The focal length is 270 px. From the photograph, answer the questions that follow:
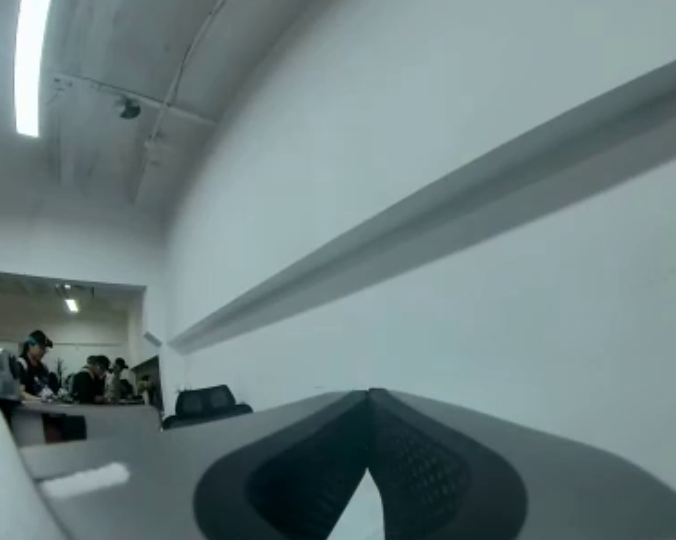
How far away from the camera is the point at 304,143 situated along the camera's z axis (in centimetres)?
111.7

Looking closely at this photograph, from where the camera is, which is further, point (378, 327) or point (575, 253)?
point (378, 327)

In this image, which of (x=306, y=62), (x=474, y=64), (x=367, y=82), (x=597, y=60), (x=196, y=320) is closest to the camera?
(x=597, y=60)

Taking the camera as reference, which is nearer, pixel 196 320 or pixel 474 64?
pixel 474 64

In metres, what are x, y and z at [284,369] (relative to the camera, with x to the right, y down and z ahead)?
(-0.275, 0.502, 1.345)

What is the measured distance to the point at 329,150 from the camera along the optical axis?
99.3cm

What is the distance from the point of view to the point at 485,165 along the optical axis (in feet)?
2.055

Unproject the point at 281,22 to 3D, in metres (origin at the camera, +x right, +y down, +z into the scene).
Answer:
(-0.413, -1.580, 1.392)

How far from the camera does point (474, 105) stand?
1.971 feet

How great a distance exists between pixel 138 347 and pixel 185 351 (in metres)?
2.585

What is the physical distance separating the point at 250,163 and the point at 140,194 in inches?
82.38

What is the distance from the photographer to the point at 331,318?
1.134 meters

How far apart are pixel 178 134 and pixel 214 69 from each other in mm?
719

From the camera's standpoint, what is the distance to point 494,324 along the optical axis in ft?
2.208

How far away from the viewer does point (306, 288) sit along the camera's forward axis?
1276 millimetres

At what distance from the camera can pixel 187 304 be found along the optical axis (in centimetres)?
209.5

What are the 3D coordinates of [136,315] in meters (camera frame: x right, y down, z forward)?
(-3.365, 0.752, 4.082)

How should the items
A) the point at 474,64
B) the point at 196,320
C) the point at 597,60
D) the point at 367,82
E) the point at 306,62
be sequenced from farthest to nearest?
the point at 196,320 → the point at 306,62 → the point at 367,82 → the point at 474,64 → the point at 597,60

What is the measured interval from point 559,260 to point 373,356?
683 mm

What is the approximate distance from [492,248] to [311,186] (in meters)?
0.700

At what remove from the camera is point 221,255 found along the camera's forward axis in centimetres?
162.4

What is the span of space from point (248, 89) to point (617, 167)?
2.088 meters

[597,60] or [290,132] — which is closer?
[597,60]
